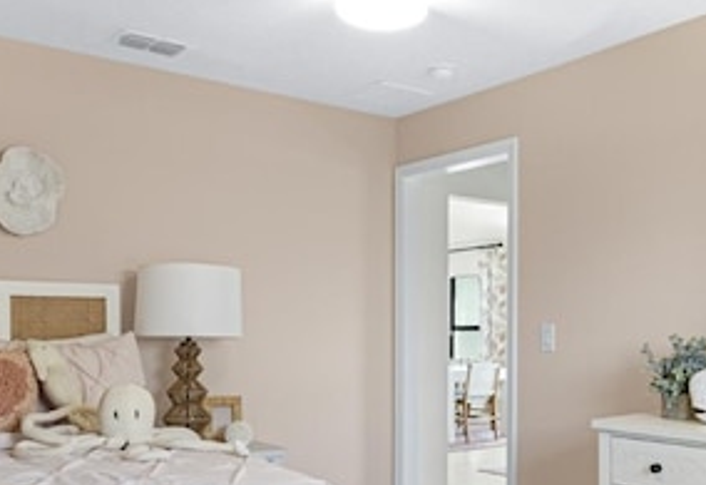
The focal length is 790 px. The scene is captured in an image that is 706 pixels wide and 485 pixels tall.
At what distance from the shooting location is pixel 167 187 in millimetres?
3933

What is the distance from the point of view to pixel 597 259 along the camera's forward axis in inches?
133

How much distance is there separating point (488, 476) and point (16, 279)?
13.4ft

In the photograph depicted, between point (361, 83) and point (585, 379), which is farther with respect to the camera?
point (361, 83)

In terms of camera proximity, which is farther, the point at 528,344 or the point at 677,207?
the point at 528,344

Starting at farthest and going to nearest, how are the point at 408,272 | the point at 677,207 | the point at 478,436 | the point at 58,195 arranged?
the point at 478,436 → the point at 408,272 → the point at 58,195 → the point at 677,207

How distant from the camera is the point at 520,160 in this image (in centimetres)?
380

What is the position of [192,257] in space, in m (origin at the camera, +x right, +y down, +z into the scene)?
(-0.76, 0.09, 3.96)

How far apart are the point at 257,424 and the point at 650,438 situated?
213 cm

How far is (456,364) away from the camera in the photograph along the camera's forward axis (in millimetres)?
8979

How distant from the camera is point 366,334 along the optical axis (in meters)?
4.42

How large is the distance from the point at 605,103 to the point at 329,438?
2.20m

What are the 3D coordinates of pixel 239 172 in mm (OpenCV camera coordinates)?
(-550, -325, 4144)

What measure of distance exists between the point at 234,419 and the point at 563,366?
157 cm

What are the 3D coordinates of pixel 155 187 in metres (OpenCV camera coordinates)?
(-0.91, -0.23, 3.90)

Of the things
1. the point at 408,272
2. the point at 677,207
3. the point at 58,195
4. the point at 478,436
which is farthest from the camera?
the point at 478,436

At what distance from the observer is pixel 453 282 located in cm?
1011

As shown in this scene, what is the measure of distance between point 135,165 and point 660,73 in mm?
2340

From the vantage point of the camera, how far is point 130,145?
3855 millimetres

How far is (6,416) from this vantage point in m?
2.74

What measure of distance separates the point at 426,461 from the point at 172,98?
7.79 ft

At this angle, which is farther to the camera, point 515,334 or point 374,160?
point 374,160

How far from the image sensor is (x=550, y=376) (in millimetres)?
3528
